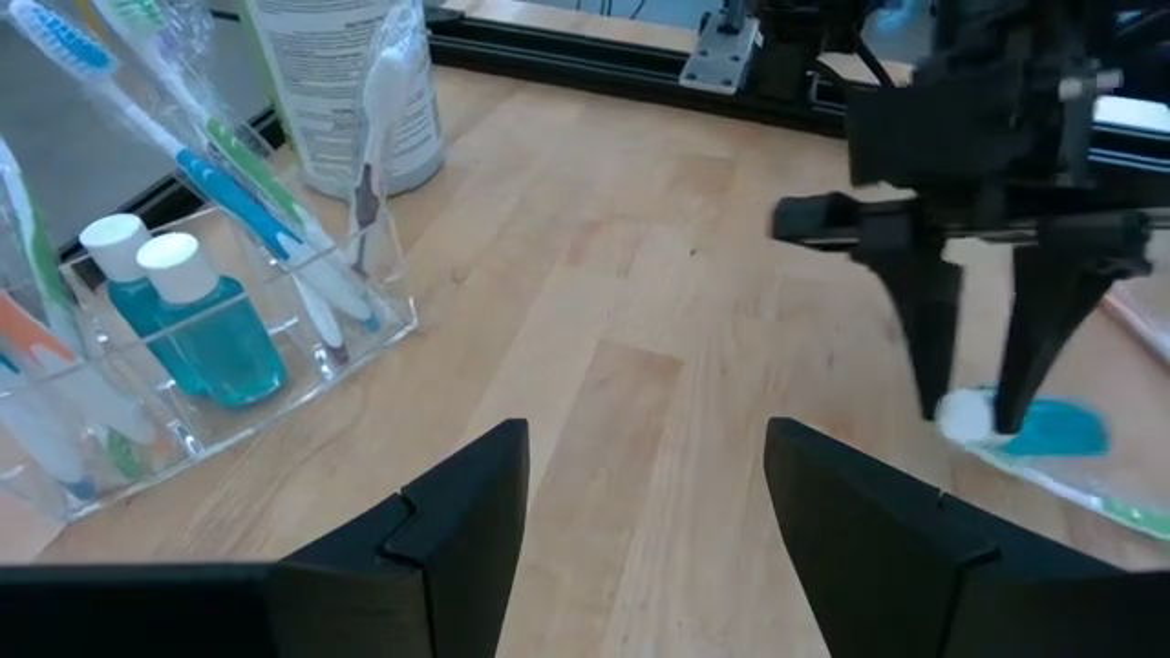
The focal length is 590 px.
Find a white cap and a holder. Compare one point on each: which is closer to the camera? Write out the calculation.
White cap: at (180, 271), depth ~ 23.1 cm
Holder: at (196, 426), depth ~ 28.1 cm
Comparison: 23.1 < 28.1
Closer to the camera: white cap
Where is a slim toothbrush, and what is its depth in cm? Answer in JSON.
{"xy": [66, 44], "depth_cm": 21.3}
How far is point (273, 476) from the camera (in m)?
0.272
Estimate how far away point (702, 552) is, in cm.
25.3
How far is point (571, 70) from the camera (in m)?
0.529
